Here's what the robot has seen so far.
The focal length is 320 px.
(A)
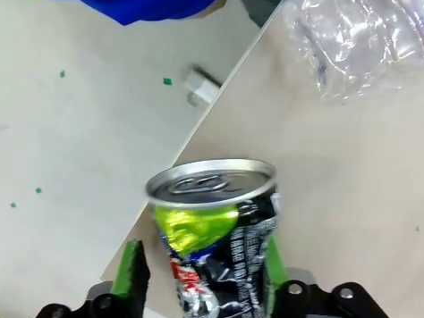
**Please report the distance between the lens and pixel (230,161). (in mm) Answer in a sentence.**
The camera's distance to pixel (230,161) comes out to 143 millimetres.

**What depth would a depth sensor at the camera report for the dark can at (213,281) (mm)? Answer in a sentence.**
The range from the camera to the dark can at (213,281) is 118 millimetres.

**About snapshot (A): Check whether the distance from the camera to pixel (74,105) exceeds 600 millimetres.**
Yep.

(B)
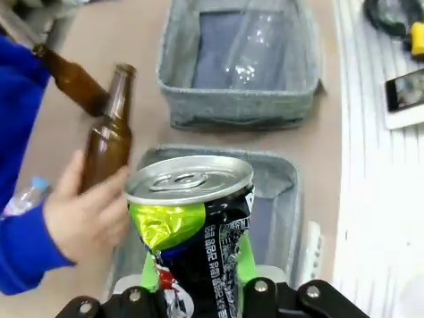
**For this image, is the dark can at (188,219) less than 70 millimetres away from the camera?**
Nope.

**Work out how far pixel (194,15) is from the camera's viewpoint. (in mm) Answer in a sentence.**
The distance from the camera to pixel (194,15) is 564 millimetres.

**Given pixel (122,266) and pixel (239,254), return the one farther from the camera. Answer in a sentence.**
In this photo, of pixel (122,266) and pixel (239,254), the more distant one is pixel (122,266).

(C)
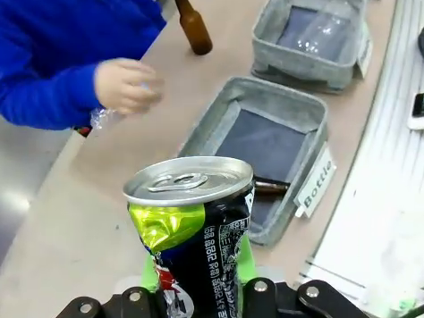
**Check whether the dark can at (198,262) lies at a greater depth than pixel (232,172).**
Nope.

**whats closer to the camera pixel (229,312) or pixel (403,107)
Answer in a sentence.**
Between pixel (229,312) and pixel (403,107), the lens is nearest to pixel (229,312).

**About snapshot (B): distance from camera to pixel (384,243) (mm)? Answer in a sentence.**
The z-distance from the camera to pixel (384,243) is 520 millimetres.

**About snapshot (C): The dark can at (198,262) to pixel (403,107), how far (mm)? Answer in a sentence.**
The distance separating the dark can at (198,262) and pixel (403,107) is roughly 836 millimetres.

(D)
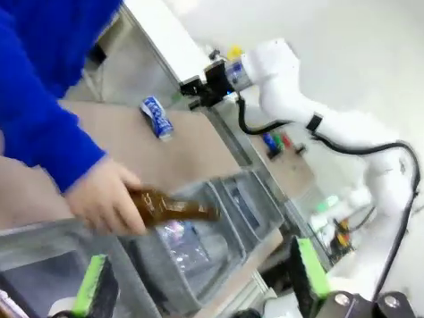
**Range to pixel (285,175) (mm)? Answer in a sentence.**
Pixel (285,175) lies at roughly 2319 millimetres from the camera.

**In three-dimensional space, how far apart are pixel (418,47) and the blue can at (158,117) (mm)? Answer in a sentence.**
The straight-line distance between pixel (418,47) and the blue can at (158,117) is 3134 millimetres.

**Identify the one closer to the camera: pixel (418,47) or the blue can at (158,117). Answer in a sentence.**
Of pixel (418,47) and the blue can at (158,117), nearest the camera position is the blue can at (158,117).

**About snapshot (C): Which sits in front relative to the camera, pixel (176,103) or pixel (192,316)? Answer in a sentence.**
From the camera's viewpoint, the closer of pixel (176,103) and pixel (192,316) is pixel (192,316).

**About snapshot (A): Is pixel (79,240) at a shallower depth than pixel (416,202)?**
Nope.

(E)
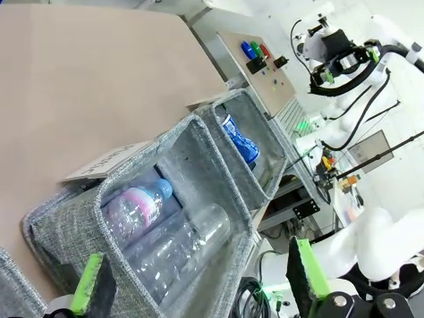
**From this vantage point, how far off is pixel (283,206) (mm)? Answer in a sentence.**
The range from the camera to pixel (283,206) is 2273 millimetres.

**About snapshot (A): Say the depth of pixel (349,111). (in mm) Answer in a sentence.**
The photo places pixel (349,111) at a depth of 151 millimetres.

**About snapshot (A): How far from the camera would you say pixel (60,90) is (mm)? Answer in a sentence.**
The camera is separated from pixel (60,90) by 989 millimetres.

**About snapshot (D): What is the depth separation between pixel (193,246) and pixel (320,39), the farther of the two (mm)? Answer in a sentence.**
The depth of pixel (320,39) exceeds that of pixel (193,246) by 2450 millimetres.

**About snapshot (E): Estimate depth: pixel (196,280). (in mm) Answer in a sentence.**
Pixel (196,280) is at a depth of 457 millimetres.

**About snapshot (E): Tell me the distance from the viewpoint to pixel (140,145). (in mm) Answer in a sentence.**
Pixel (140,145) has a depth from the camera of 426 millimetres.

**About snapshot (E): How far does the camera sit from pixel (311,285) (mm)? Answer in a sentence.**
Along the camera's viewing axis, pixel (311,285) is 106 millimetres out.

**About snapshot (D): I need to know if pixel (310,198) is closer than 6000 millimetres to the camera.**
Yep.

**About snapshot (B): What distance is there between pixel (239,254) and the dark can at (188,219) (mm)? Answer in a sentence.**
Between pixel (239,254) and the dark can at (188,219), the distance is 25 millimetres.

